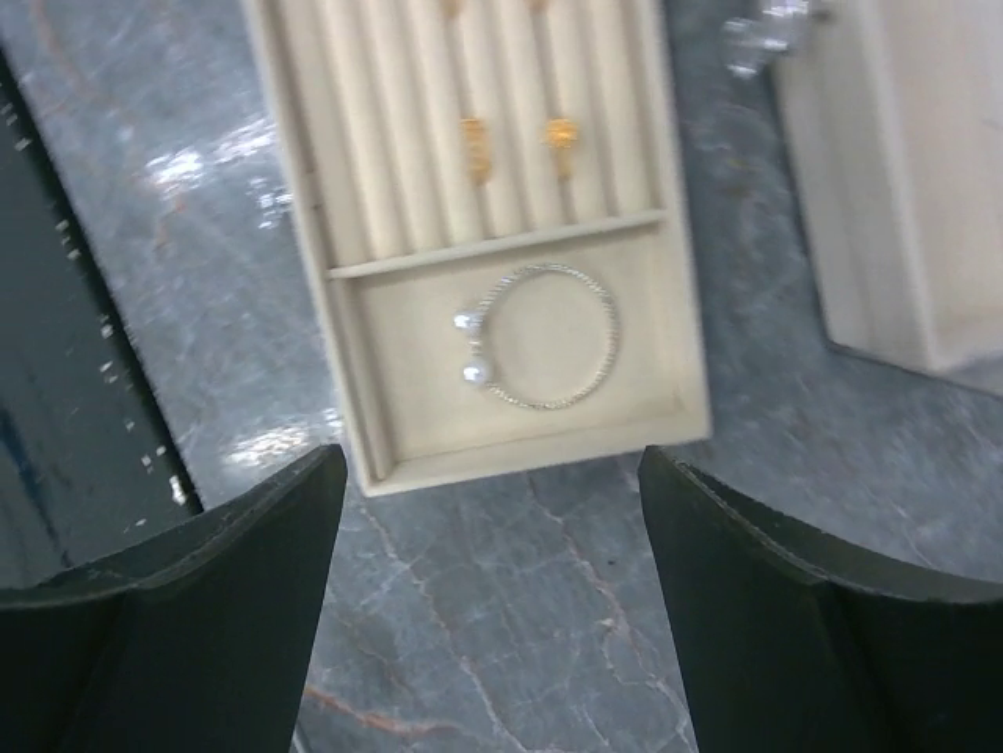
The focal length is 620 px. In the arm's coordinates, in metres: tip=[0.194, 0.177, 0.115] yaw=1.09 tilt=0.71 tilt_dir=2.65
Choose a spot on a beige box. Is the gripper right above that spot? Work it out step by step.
Beige box: pixel (409, 234)
Going straight down, the gripper lands at: (492, 391)
Error right in the picture ≈ -0.030 m
Error up in the picture ≈ 0.061 m
Picture right, in the arm's axes = (cos(yaw), sin(yaw)) = (cos(1.09), sin(1.09)) = (0.462, 0.887)
Picture up, in the arm's axes = (-sin(yaw), cos(yaw)) = (-0.887, 0.462)
Move = error right * picture right + error up * picture up = -0.030 * (0.462, 0.887) + 0.061 * (-0.887, 0.462) = (-0.068, 0.002) m
New position = tip + move = (0.194, 0.177) + (-0.068, 0.002) = (0.126, 0.179) m
Length of the move = sqrt((-0.068)^2 + 0.002^2) = 0.068 m
Lined up (within 0.02 m)? 0.068 >= 0.02, so no
